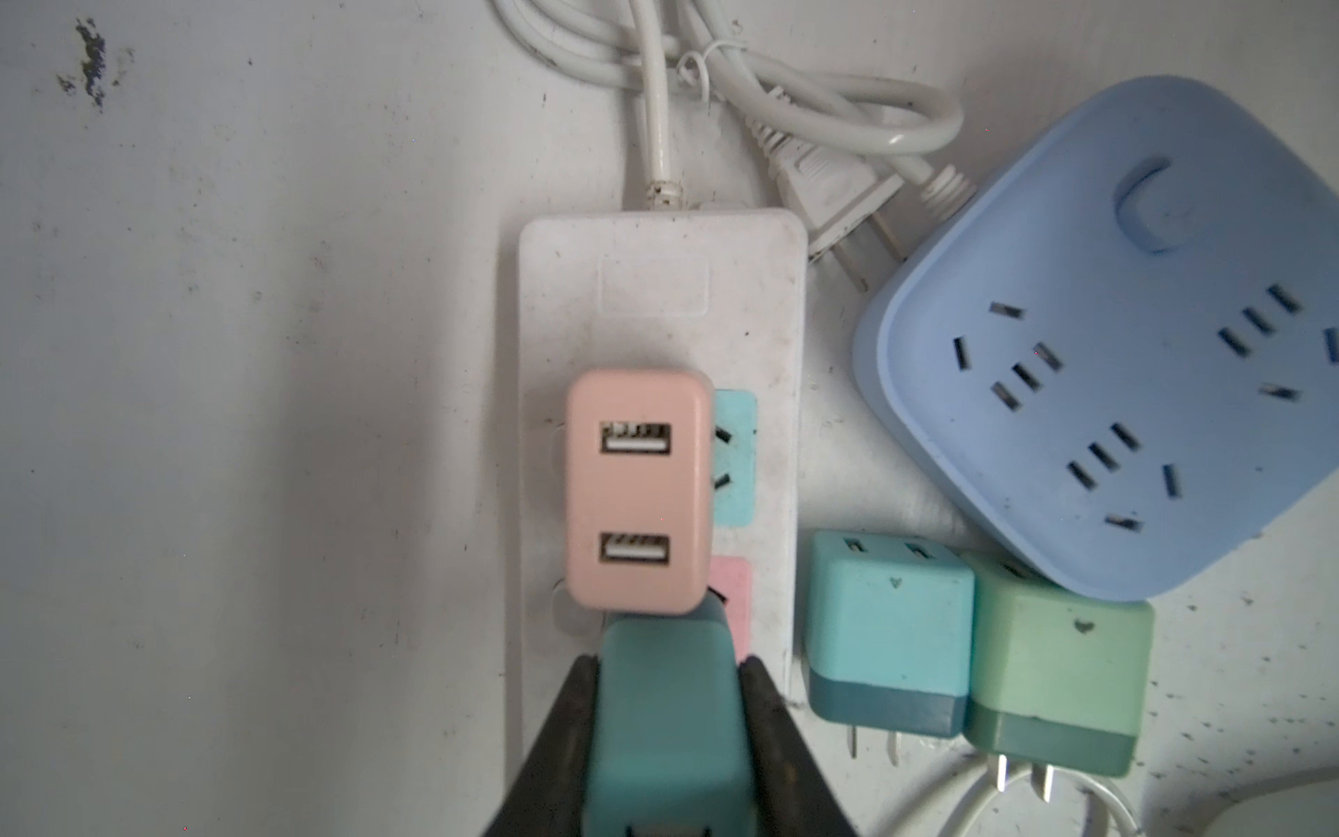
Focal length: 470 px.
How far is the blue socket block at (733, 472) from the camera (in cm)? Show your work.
True size ~ 3.4 cm
Edges: (732, 526), (736, 391)
Size in pixels = sqrt((736 - 732)**2 + (526 - 391)**2) = 135 px
Depth = focal length * true size / size in pixels = 470 * 3.4 / 135 = 11.8 cm
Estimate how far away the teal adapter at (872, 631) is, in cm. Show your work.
True size ~ 4.3 cm
Edges: (806, 625), (971, 641)
Size in pixels = sqrt((971 - 806)**2 + (641 - 625)**2) = 166 px
Depth = focal length * true size / size in pixels = 470 * 4.3 / 166 = 12.2 cm
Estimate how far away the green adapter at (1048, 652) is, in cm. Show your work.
True size ~ 4.4 cm
Edges: (1030, 761), (1060, 587)
Size in pixels = sqrt((1060 - 1030)**2 + (761 - 587)**2) = 177 px
Depth = focal length * true size / size in pixels = 470 * 4.4 / 177 = 11.7 cm
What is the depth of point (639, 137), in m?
0.15
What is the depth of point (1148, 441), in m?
0.11
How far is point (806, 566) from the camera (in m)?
0.15
